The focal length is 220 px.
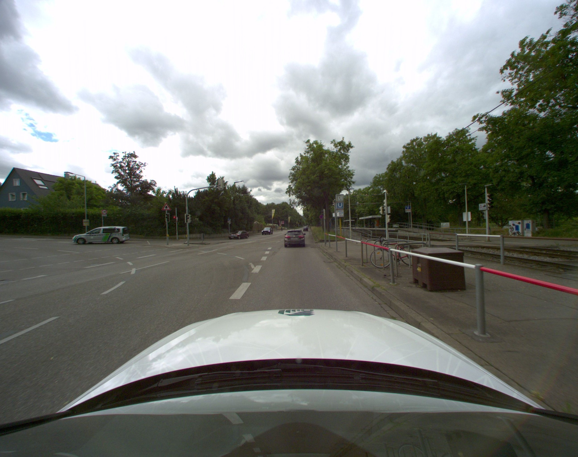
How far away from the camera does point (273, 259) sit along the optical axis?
36.3 ft

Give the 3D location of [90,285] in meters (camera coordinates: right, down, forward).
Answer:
(-6.02, 1.71, 6.42)

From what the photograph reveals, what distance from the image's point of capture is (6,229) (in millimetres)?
31323

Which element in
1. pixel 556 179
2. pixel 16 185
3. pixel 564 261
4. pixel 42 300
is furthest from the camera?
pixel 16 185

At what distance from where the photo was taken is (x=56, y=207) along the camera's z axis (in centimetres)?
3094

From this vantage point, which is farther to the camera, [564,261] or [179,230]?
[179,230]

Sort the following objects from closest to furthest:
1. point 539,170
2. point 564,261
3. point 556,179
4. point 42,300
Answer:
point 42,300 < point 564,261 < point 556,179 < point 539,170

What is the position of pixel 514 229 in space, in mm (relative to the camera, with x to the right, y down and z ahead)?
(19239, 204, 18826)

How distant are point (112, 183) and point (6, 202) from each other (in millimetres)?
26505

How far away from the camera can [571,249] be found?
10.9 metres

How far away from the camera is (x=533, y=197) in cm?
1800

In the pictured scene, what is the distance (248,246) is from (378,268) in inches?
577

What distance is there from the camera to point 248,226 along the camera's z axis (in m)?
52.0

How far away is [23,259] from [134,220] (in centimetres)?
1947

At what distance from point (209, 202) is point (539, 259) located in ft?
115

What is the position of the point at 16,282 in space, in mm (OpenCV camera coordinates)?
(-9628, 1884, 7524)

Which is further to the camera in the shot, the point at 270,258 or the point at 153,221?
the point at 153,221

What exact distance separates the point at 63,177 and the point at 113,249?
33.7 metres

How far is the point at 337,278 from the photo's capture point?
6570 millimetres

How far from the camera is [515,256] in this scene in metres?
8.88

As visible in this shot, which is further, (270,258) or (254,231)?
(254,231)

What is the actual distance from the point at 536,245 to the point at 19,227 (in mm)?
56787

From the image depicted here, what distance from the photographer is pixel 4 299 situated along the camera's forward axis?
5319 mm
